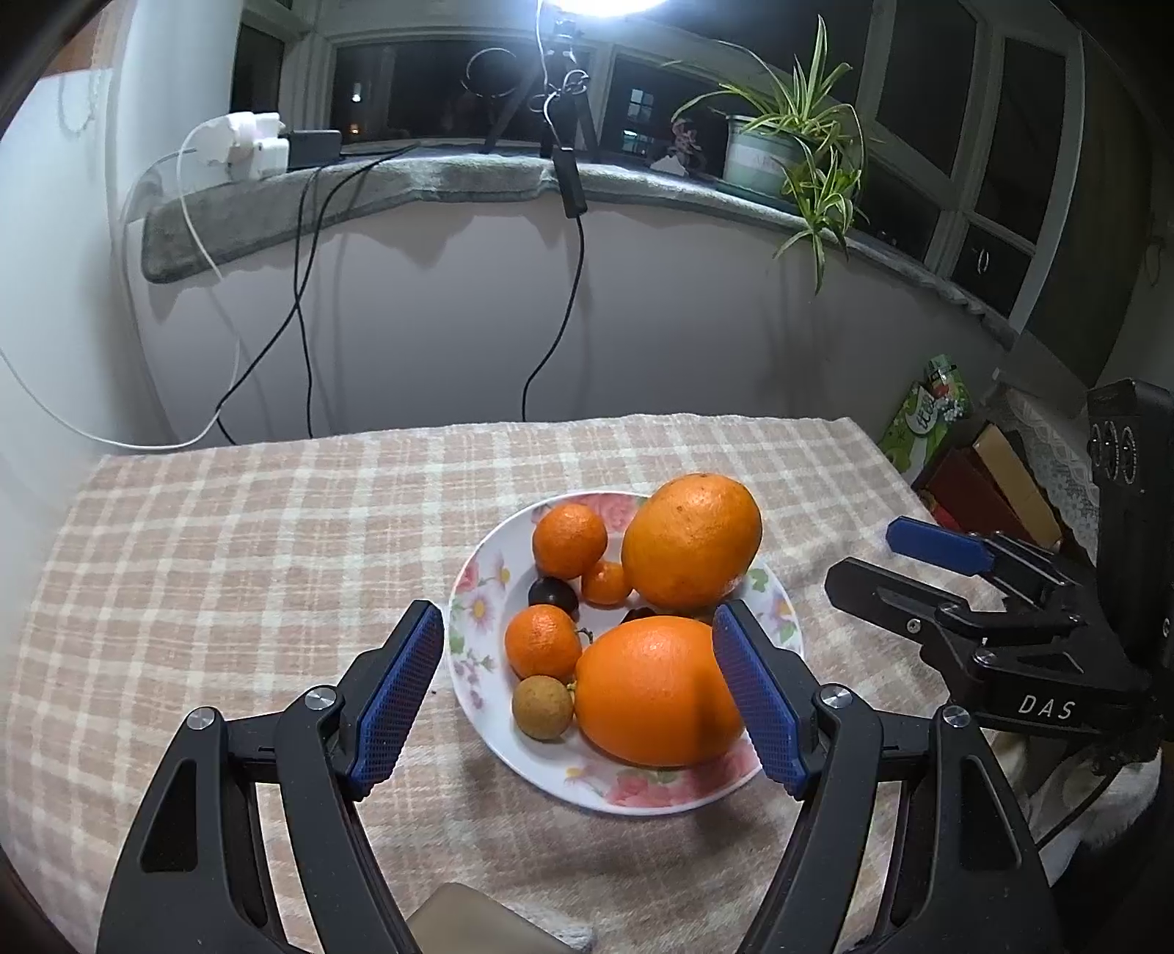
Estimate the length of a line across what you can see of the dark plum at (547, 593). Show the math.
Actual size: about 2.6 cm
Endpoints: (530, 588), (578, 604)
Size in the image = sqrt((578 - 530)^2 + (604 - 588)^2) = 51 px
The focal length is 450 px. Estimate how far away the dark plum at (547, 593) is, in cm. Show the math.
Distance = focal length * actual size / size in the image = 450 * 2.6 / 51 = 22.9 cm
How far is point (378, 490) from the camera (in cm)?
28.2
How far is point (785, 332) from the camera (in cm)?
54.4
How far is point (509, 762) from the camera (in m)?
0.15
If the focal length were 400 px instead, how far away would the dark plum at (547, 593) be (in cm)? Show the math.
Distance = focal length * actual size / size in the image = 400 * 2.6 / 51 = 20.4 cm
